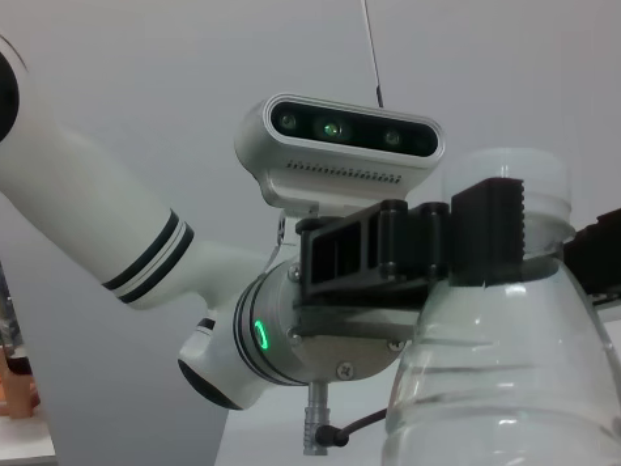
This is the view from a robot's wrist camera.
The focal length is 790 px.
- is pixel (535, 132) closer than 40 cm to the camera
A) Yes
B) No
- B) No
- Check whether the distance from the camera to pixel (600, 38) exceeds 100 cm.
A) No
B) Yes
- A) No
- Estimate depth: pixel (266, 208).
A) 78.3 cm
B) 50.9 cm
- A) 78.3 cm
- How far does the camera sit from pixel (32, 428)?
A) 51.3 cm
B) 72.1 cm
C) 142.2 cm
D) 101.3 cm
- C) 142.2 cm
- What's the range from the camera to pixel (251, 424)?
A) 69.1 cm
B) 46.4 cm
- A) 69.1 cm
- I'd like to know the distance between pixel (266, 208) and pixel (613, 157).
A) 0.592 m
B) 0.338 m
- B) 0.338 m
